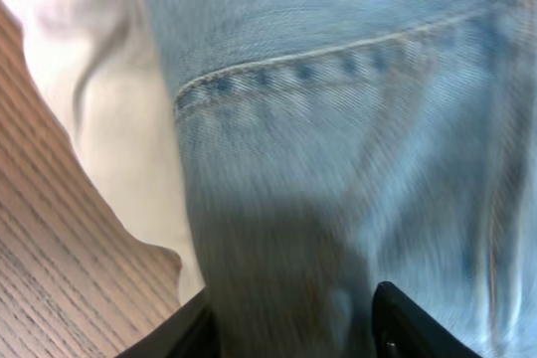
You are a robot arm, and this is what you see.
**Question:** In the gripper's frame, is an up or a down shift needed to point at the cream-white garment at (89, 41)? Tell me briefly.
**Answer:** You'd move up.

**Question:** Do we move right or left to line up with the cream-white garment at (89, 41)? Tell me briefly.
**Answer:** Hmm, left.

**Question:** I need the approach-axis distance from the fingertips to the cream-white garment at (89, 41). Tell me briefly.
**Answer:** The cream-white garment at (89, 41): 8.3 cm.

